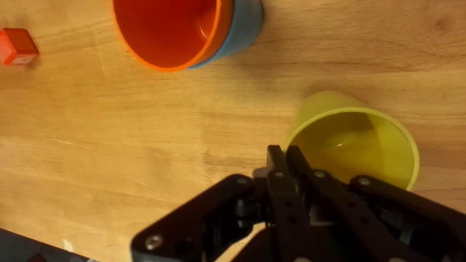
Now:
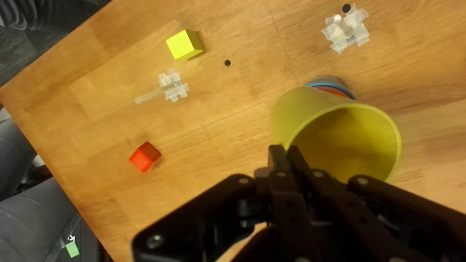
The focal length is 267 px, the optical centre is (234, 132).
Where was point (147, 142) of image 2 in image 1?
[25, 29]
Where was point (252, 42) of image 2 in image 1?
out of view
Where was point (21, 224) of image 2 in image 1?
out of view
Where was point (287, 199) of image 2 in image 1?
on the gripper
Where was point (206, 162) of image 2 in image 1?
[86, 77]
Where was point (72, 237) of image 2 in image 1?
out of view
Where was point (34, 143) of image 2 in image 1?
out of view
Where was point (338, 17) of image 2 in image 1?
out of view
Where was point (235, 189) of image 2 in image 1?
on the gripper
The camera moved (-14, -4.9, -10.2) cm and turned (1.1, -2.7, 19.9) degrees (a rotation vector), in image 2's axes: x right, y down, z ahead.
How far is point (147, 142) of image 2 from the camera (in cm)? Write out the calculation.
In image 1: (25, 29)
Lens distortion: small
Corrected for the turn = (25, 29) rotated by (-1.1, 2.7, -19.9) degrees = (25, 110)
Shift in x = 25 − 147 = -122 px
Pixels from centre = 25 − 234 = -209 px
Depth = (focal length × move right − pixels from centre × move ahead) / shift = (267 × (-14) − (-209) × (-10.2)) / (-122) = (-3738 − 2131.8) / (-122) = -5869.8 / (-122) = 48.1 cm
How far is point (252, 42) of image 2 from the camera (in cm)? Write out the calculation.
In image 1: out of view, so can't triangulate
Depth ≈ 35.3 cm
